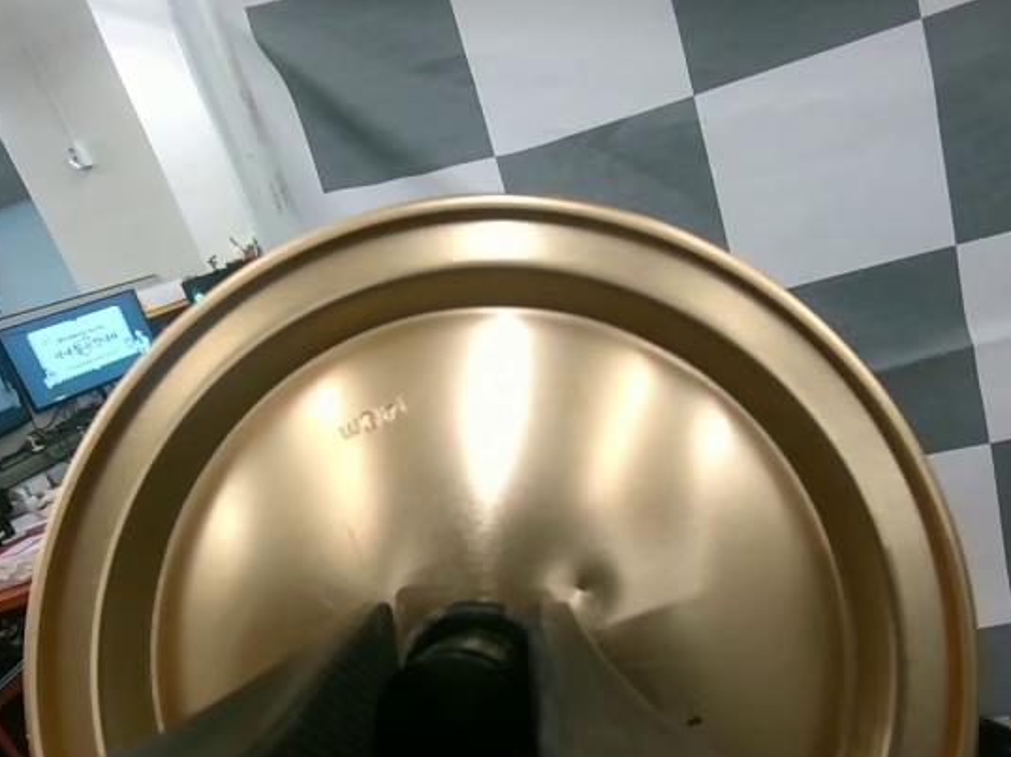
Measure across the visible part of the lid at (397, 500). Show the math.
Physical span ≈ 17.4 cm
Edges: (78, 455), (964, 580)
Span in the image = √((964 − 78)² + (580 − 455)²) = 895 px
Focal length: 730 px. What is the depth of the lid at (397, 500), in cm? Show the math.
Depth = focal length × physical span / span in the image = 730 × 17.4 / 895 = 14.2 cm
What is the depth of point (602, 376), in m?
0.15
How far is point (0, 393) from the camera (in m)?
2.71
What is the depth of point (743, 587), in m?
0.14
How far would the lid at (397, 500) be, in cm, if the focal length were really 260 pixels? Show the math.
Depth = focal length × physical span / span in the image = 260 × 17.4 / 895 = 5.1 cm
